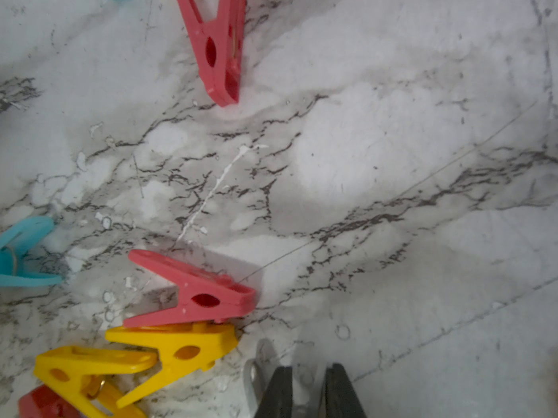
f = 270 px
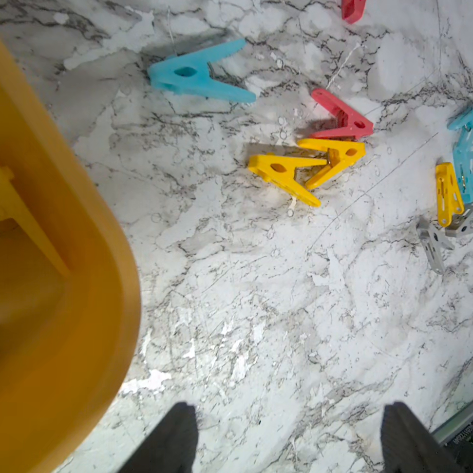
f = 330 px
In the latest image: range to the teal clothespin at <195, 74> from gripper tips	14.4 centimetres
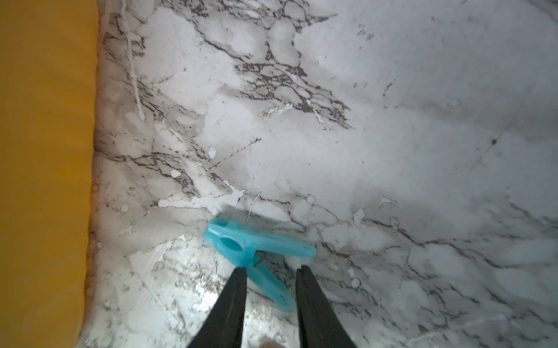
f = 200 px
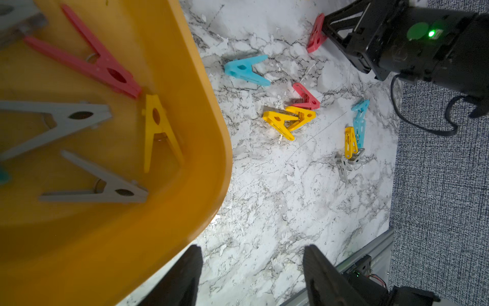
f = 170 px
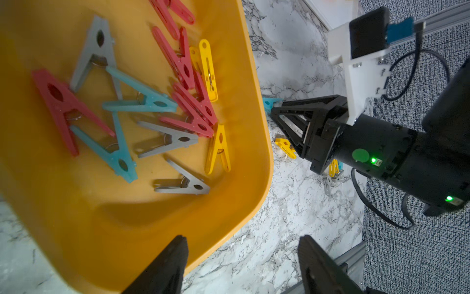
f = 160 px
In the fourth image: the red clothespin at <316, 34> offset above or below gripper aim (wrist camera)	up: 12.1 centimetres
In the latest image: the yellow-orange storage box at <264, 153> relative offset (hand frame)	right: 2.6 centimetres, up: 0.8 centimetres, forward: 8.8 centimetres
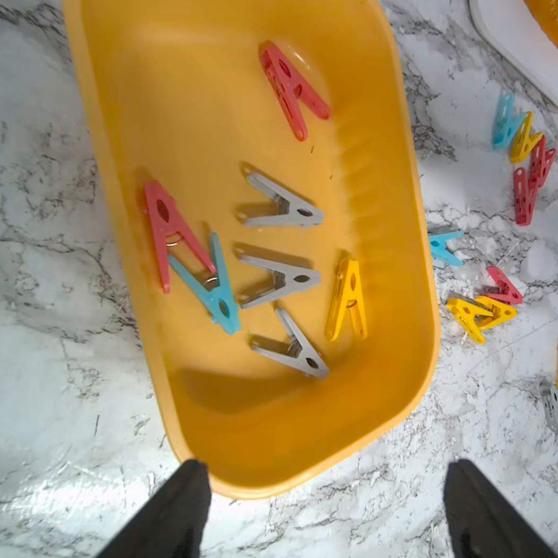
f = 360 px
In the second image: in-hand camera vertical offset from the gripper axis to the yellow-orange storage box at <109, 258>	up: 3.7 centimetres
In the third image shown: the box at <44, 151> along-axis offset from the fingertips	1.1 centimetres
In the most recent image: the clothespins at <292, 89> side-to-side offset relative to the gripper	left: 1.7 centimetres
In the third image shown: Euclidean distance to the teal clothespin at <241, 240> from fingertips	2.3 centimetres
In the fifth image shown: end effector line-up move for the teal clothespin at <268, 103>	right: 4.5 centimetres, up: 3.4 centimetres
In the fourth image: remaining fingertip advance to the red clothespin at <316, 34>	21.5 centimetres
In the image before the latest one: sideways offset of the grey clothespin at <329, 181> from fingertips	right: 21.1 centimetres
